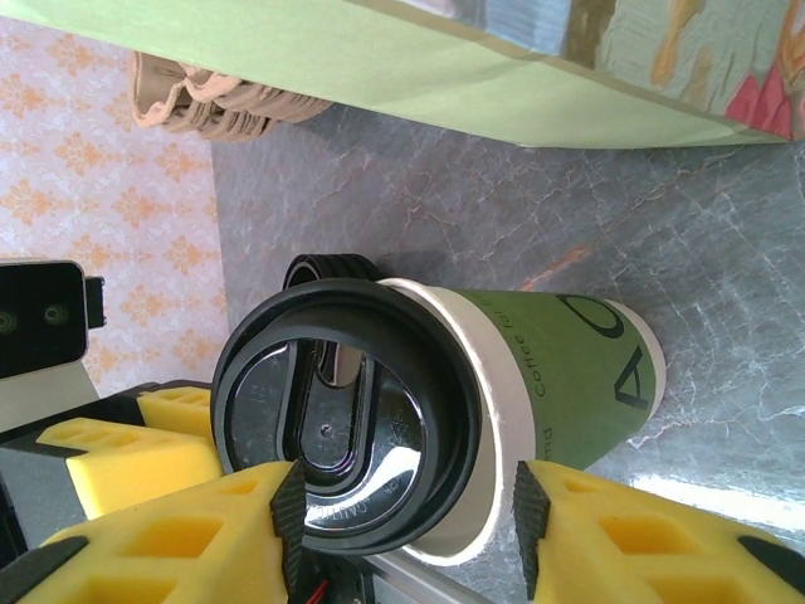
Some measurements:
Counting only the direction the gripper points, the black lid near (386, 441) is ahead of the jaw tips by 3 cm.
